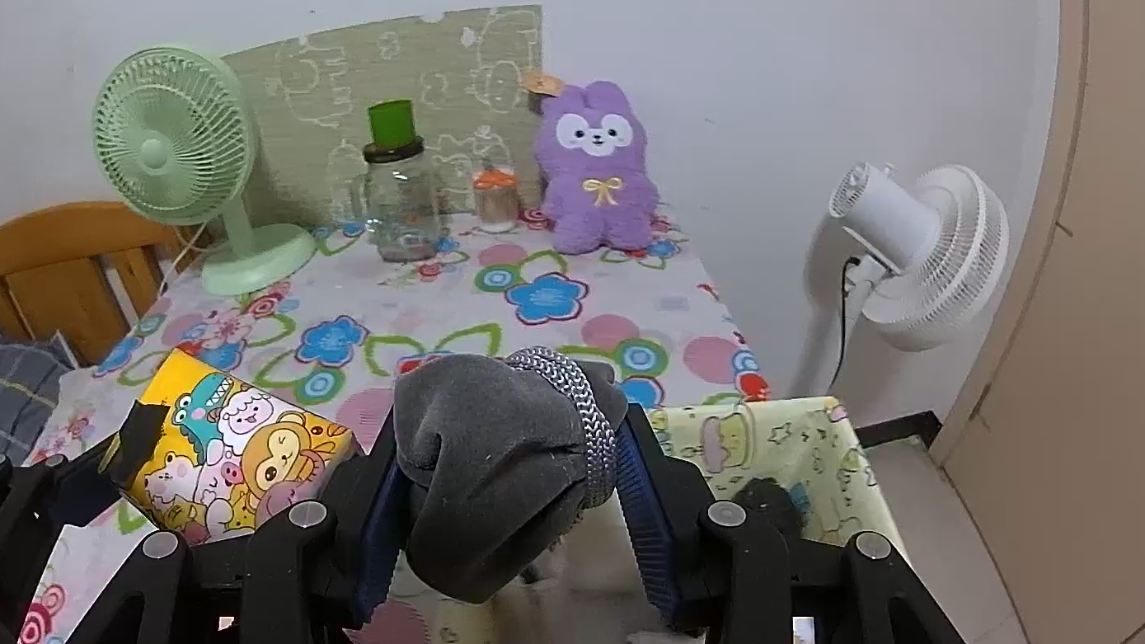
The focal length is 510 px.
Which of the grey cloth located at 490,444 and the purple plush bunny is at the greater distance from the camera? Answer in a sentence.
Depth comparison of the grey cloth located at 490,444 and the purple plush bunny: the farther is the purple plush bunny.
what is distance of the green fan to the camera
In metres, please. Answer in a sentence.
The depth at the green fan is 0.421 m.
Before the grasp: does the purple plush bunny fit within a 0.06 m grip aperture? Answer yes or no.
no
